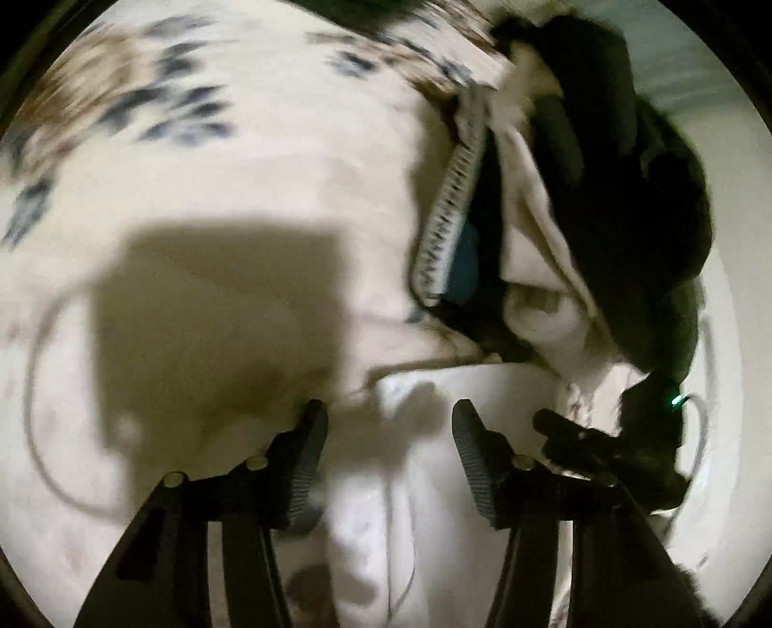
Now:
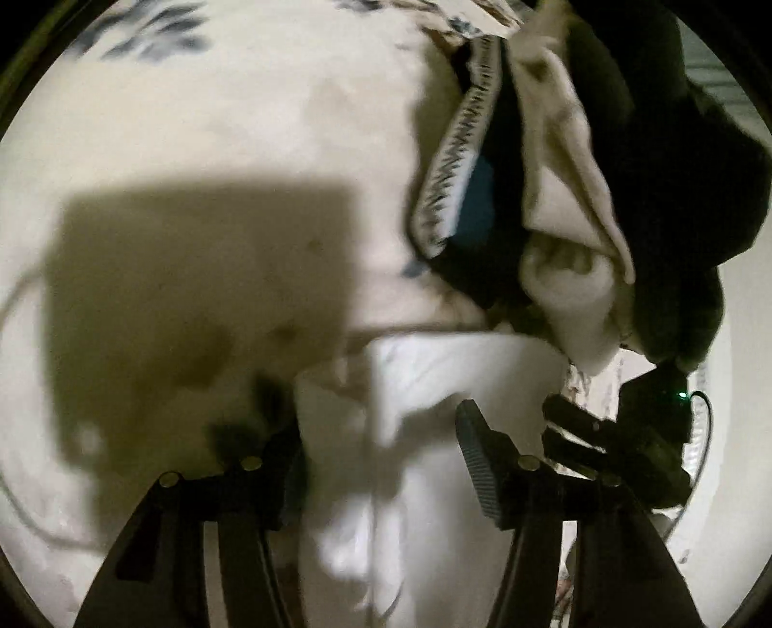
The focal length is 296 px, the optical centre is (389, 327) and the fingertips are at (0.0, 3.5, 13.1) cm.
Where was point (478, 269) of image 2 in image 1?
[470, 310]
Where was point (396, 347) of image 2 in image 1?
[402, 381]
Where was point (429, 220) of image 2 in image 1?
[425, 279]
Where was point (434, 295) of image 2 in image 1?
[434, 336]
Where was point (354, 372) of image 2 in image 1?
[368, 403]
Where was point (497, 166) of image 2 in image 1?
[480, 227]
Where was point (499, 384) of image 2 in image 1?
[492, 404]
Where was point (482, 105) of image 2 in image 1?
[468, 167]
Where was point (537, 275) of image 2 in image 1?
[516, 315]
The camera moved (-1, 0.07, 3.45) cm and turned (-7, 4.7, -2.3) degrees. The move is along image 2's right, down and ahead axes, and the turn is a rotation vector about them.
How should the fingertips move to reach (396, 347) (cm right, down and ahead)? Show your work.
Match in image 1: (402, 381)
Lens distortion: small
With the camera's turn undone = (402, 381) rotated by (7, -4.7, 2.3) degrees = (376, 344)
Disparity in x = 376 - 396 = -20 px
Pixels from centre = 376 - 389 = -13 px
Depth = (focal length · move right - pixels from centre · move ahead) / disparity = (296 · (-1) - (-13) · 3.45) / (-20) = (-296 - (-44.85)) / (-20) = -251.15 / (-20) = 12.6 cm
Right of the camera = (x - centre x) · depth / focal length = (396 - 389) · 12.6 / 296 = 0.3 cm
Down from the camera = (y - centre y) · depth / focal length = (347 - 327) · 12.6 / 296 = 0.9 cm
From the fingertips = (right, down, depth) - fingertips = (0.3, 0.9, 12.6) - (0.0, 3.5, 13.1) = (0.3, -2.6, -0.5) cm
Between the fingers? no
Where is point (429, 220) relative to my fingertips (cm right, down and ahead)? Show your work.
Match in image 1: (425, 279)
Lens distortion: small
With the camera's turn undone = (425, 279) rotated by (7, -4.7, 2.3) degrees = (404, 242)
Disparity in x = 404 - 429 = -25 px
Pixels from centre = 404 - 389 = 15 px
Depth = (focal length · move right - pixels from centre · move ahead) / disparity = (296 · (-1) - 15 · 3.45) / (-25) = (-296 - 51.75) / (-25) = -347.75 / (-25) = 13.9 cm
Right of the camera ≈ 2.0 cm
Down from the camera ≈ -5.3 cm
From the fingertips = (right, down, depth) - fingertips = (2.0, -5.3, 13.9) - (0.0, 3.5, 13.1) = (2.0, -8.8, 0.8) cm
Between the fingers? no
